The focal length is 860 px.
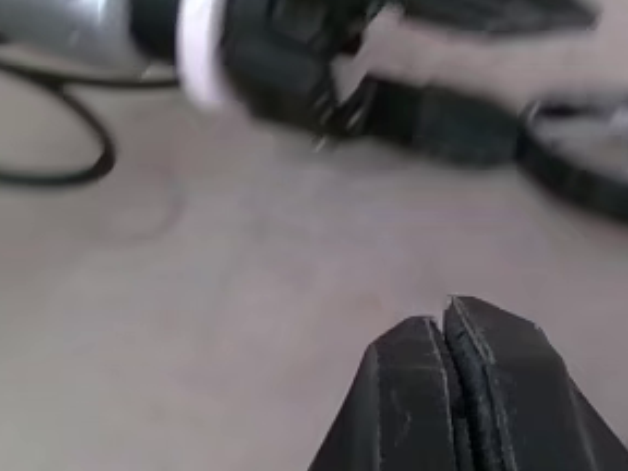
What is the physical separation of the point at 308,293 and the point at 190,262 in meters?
0.043

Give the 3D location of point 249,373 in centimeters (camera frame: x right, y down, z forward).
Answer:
(-1.7, 3.8, 23.6)

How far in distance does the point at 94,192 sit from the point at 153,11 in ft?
0.225

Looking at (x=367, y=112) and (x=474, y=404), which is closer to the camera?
(x=474, y=404)

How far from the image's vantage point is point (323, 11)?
26.1 cm

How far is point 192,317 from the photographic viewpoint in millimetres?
257

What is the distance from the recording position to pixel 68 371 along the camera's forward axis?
0.822ft

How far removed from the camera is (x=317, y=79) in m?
0.257

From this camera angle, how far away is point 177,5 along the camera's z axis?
0.273 meters

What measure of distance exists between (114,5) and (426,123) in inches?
4.19

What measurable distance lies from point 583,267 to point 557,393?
178mm

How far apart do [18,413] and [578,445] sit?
0.207m

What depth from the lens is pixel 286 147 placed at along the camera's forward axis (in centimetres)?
30.7

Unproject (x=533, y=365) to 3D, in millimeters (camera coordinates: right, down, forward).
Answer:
(19, 11, 74)

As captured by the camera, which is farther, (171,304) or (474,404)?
(171,304)

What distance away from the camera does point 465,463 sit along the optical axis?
0.222 feet

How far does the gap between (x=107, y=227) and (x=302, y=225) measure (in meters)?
0.068

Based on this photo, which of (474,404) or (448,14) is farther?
(448,14)

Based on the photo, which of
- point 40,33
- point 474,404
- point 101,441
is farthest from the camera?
point 40,33

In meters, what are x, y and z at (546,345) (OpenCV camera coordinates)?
(0.022, 0.010, 0.078)

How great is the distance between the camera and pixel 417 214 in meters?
0.269

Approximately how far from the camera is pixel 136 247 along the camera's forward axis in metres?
0.284

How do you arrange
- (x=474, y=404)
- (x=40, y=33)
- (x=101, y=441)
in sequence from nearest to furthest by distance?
(x=474, y=404) < (x=101, y=441) < (x=40, y=33)
